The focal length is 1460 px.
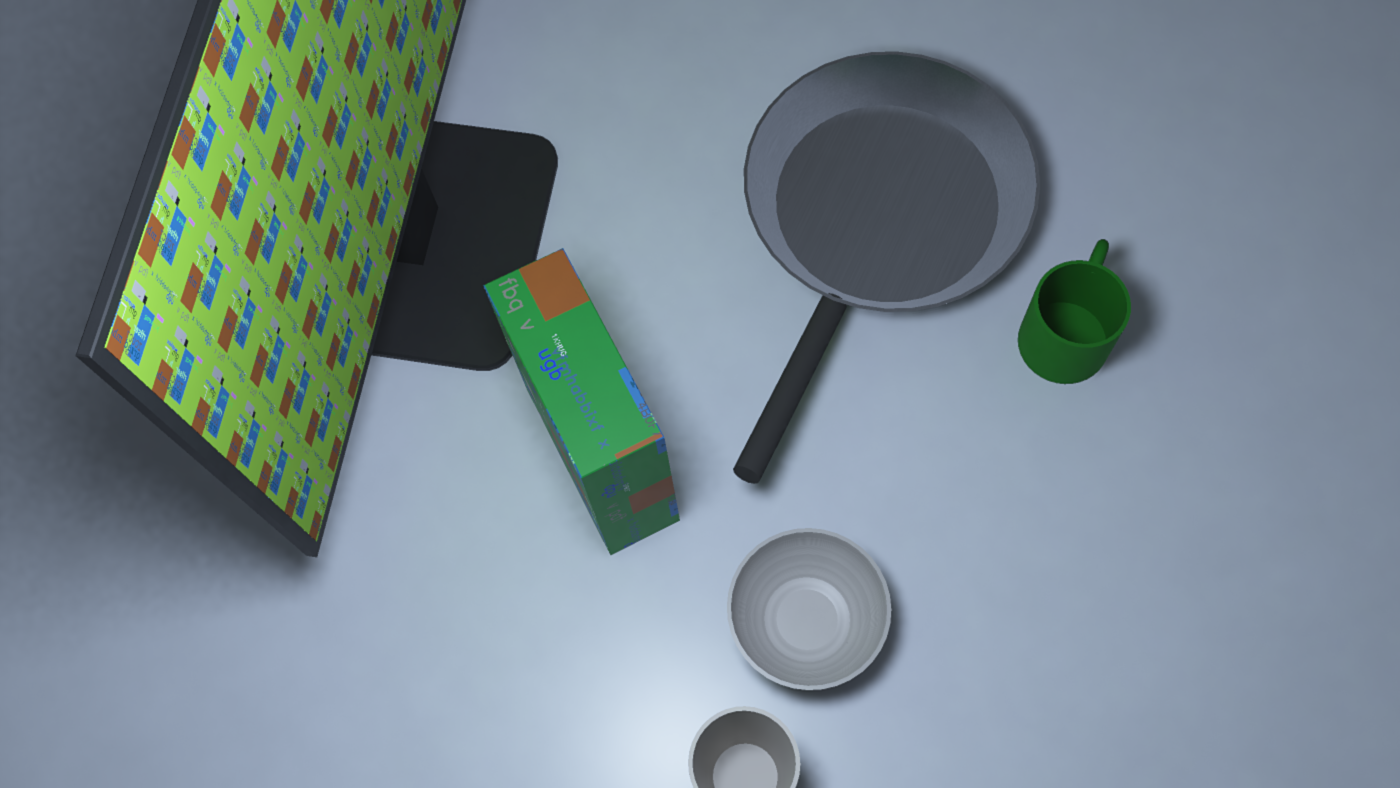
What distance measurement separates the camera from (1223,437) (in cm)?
114.6

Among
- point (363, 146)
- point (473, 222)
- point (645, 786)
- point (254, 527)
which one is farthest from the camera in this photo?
point (473, 222)

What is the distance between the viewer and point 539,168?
4.081 feet

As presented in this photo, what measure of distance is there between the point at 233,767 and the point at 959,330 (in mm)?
655

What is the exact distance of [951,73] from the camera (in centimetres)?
122.6

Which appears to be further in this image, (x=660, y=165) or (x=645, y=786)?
(x=660, y=165)

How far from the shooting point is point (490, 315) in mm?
1197

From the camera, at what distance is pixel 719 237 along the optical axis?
122.5cm

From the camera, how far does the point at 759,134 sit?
1211 mm

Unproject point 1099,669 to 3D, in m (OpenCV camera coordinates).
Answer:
(0.297, 0.205, 1.086)

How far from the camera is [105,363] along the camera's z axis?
0.698 meters

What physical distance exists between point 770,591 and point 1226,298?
0.445 metres

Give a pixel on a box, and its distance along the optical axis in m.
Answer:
[586, 400], 0.963 m

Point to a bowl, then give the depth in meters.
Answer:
(809, 609), 1.107 meters

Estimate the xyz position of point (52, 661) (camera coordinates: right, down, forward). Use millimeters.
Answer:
(-495, 205, 1119)

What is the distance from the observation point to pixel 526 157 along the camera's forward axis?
1.248 m

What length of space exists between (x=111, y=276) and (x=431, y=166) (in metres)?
0.570

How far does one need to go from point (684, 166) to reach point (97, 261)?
0.504m

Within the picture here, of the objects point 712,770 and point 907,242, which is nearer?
point 712,770
